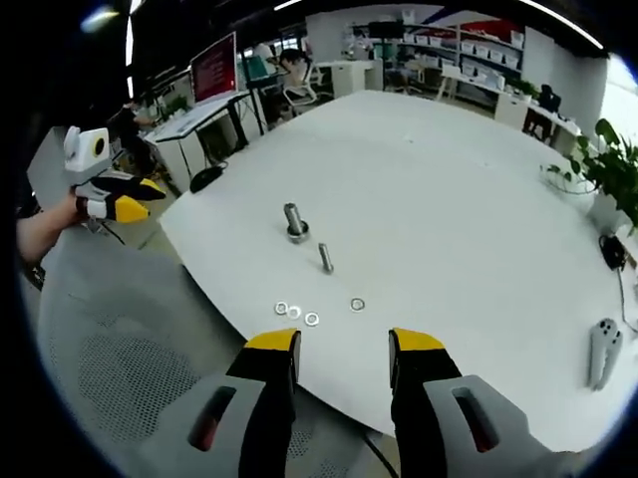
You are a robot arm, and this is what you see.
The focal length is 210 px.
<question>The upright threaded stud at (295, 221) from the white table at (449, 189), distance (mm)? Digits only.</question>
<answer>309</answer>
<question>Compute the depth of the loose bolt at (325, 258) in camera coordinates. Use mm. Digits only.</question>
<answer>267</answer>
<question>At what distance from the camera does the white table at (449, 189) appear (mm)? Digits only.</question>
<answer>382</answer>
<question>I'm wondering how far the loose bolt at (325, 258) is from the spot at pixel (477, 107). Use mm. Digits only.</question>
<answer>5000</answer>
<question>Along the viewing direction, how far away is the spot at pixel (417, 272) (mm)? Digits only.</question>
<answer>280</answer>
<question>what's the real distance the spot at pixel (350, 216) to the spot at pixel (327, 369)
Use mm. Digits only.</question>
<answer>243</answer>
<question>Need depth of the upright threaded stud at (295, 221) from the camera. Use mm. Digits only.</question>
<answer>305</answer>
